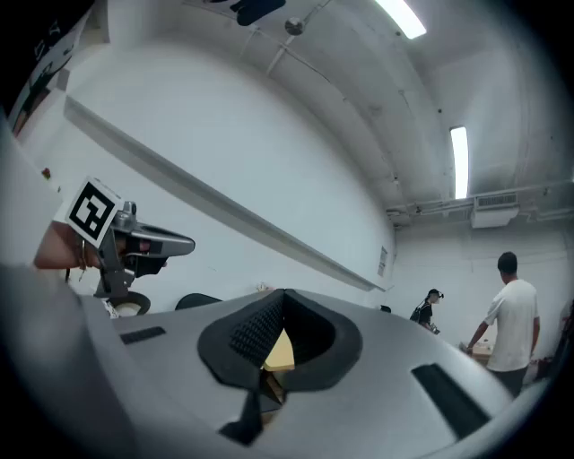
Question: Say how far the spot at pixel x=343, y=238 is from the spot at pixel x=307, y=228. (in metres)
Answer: Approx. 0.615m.

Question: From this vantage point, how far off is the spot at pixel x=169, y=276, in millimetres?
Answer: Approx. 732mm.

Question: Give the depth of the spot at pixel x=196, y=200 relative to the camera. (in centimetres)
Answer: Approx. 89.3cm.

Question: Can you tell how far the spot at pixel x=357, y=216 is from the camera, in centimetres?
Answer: Approx. 181.9cm.

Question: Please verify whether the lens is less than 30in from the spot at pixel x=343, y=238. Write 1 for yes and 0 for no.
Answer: 0

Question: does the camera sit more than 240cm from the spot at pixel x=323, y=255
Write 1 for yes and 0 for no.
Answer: 0

